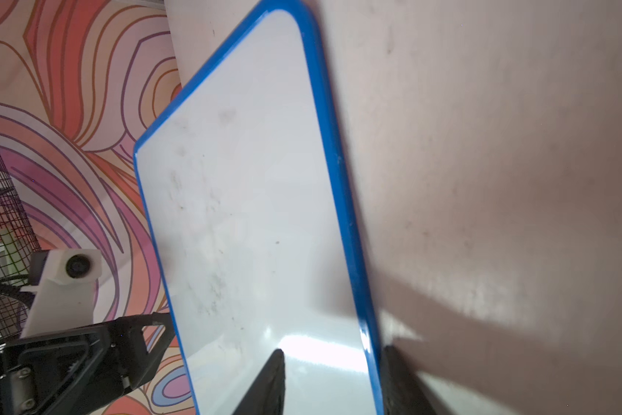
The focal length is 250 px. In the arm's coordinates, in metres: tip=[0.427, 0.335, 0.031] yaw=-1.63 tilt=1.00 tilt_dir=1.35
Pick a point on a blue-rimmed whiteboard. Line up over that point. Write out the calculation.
Blue-rimmed whiteboard: at (240, 161)
Going straight down, the gripper lands at: (377, 339)
Error right in the image ≈ -0.077 m
Error up in the image ≈ 0.064 m
Image right, in the arm's axes = (cos(yaw), sin(yaw)) = (cos(-1.63), sin(-1.63)) = (-0.059, -0.998)
Image up, in the arm's axes = (-sin(yaw), cos(yaw)) = (0.998, -0.059)
Move = error right · image right + error up · image up = -0.077 · (-0.059, -0.998) + 0.064 · (0.998, -0.059) = (0.068, 0.073) m
Goal = tip + move = (0.427, 0.335) + (0.068, 0.073) = (0.495, 0.408) m
Distance to move = √(0.068² + 0.073²) = 0.100 m
Lined up before moving (within 0.02 m)? 0.100 ≥ 0.02, so no
